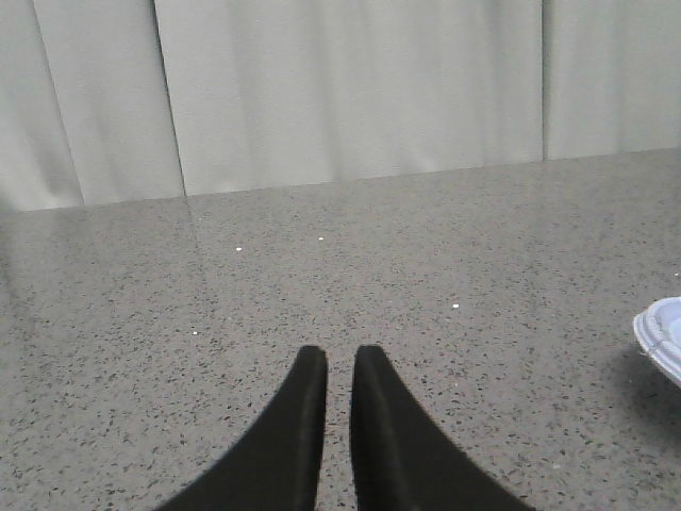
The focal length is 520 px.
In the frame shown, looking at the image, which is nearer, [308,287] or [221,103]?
[308,287]

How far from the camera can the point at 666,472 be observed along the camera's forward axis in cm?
20.1

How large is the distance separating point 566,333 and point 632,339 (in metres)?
0.032

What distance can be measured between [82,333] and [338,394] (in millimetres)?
186

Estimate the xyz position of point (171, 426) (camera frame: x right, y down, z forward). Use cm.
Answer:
(-8.0, 9.1, 25.1)

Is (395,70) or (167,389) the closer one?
(167,389)

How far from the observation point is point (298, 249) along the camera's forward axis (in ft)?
1.457

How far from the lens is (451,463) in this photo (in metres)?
0.072

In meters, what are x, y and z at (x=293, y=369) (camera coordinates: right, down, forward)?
(-0.009, 0.026, 0.099)

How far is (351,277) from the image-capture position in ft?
1.263

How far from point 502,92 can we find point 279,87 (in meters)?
0.264

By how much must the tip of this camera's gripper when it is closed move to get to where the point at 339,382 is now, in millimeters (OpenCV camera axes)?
(0, 43, 154)

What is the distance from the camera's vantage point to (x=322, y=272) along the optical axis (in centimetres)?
39.7

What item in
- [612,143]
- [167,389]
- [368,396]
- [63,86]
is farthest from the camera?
[612,143]

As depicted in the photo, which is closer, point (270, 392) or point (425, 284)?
point (270, 392)

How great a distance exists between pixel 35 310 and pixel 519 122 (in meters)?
0.539

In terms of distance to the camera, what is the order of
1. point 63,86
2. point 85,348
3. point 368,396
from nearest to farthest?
point 368,396
point 85,348
point 63,86

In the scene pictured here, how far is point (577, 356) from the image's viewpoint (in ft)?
0.899

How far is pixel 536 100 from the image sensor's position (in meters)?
0.625

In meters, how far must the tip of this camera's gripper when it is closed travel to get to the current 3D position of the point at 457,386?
0.160

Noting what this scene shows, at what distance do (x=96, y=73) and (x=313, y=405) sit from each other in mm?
600

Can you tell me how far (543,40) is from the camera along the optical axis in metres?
0.605

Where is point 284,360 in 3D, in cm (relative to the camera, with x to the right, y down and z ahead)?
(-3.2, 7.1, 29.3)

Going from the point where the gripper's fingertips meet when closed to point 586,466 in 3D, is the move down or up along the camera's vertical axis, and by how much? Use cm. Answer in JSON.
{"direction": "down", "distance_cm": 5.8}

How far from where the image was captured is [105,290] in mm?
401

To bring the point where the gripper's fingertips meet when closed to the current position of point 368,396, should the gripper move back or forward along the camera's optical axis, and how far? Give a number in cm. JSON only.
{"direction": "back", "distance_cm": 2.6}

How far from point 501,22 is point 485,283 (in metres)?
0.374
